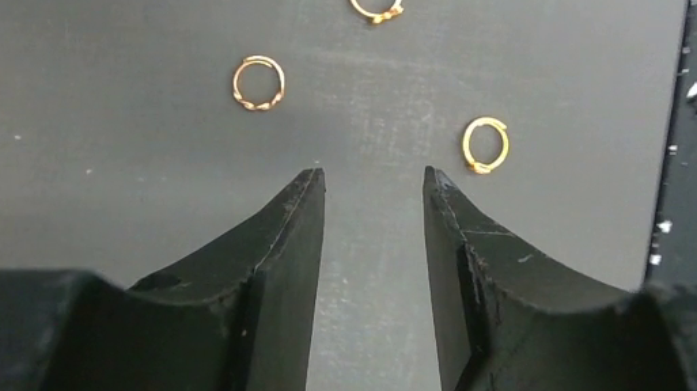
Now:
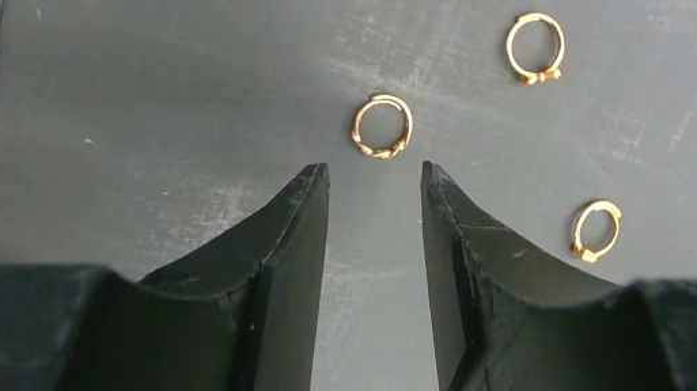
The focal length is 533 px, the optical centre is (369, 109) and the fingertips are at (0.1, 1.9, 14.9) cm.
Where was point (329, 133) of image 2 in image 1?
[215, 97]
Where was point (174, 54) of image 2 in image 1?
[74, 56]
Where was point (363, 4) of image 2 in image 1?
out of view
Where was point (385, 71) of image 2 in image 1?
[251, 37]
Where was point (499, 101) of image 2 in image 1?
[359, 44]
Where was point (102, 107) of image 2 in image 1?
[25, 108]
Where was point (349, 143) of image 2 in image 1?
[233, 102]
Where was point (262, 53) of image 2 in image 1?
[145, 41]
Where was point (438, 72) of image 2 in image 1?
[297, 29]
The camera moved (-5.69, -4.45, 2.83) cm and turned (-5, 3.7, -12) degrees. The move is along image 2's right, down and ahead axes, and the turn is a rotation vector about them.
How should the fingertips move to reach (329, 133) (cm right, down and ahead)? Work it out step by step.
In image 1: (215, 97)
Lens distortion: small
Corrected for the turn = (215, 97) rotated by (5, -3.7, 12) degrees = (187, 13)
Parallax in x = 187 − 329 = -142 px
Pixels from centre = 187 − 369 = -182 px
Depth = (focal length × move right − pixels from centre × move ahead) ÷ parallax = (533 × (-5.69) − (-182) × 2.83) ÷ (-142) = (-3032.77 − (-515.06)) ÷ (-142) = -2517.71 ÷ (-142) = 17.7 cm
Right of the camera = (x − centre x) × depth ÷ focal length = (329 − 369) × 17.7 ÷ 533 = -1.3 cm
Down from the camera = (y − centre y) × depth ÷ focal length = (133 − 109) × 17.7 ÷ 533 = 0.8 cm
Offset = (right, down, depth) − fingertips = (-1.3, 0.8, 17.7) − (0.1, 1.9, 14.9) = (-1.4, -1.1, 2.8) cm
Would the fingertips close on that exact spot? no
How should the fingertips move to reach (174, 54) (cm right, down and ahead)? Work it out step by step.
In image 1: (74, 56)
Lens distortion: small
Corrected for the turn = (74, 56) rotated by (5, -3.7, 12) degrees = (45, -62)
Parallax in x = 45 − 174 = -129 px
Pixels from centre = 45 − 369 = -324 px
Depth = (focal length × move right − pixels from centre × move ahead) ÷ parallax = (533 × (-5.69) − (-324) × 2.83) ÷ (-129) = (-3032.77 − (-916.92)) ÷ (-129) = -2115.85 ÷ (-129) = 16.4 cm
Right of the camera = (x − centre x) × depth ÷ focal length = (174 − 369) × 16.4 ÷ 533 = -6.0 cm
Down from the camera = (y − centre y) × depth ÷ focal length = (54 − 109) × 16.4 ÷ 533 = -1.7 cm
Offset = (right, down, depth) − fingertips = (-6.0, -1.7, 16.4) − (0.1, 1.9, 14.9) = (-6.1, -3.6, 1.5) cm
Would the fingertips close on that exact spot? no
